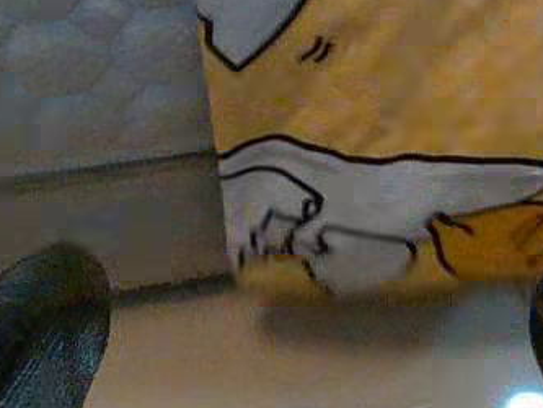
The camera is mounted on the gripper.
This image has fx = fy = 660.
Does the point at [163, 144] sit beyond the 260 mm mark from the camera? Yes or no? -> Yes
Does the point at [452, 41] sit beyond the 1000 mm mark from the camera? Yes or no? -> No
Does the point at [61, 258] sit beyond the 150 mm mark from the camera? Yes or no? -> No
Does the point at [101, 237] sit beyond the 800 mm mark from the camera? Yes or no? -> No
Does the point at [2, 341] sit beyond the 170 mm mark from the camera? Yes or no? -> No
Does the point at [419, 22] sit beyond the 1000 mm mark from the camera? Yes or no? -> No
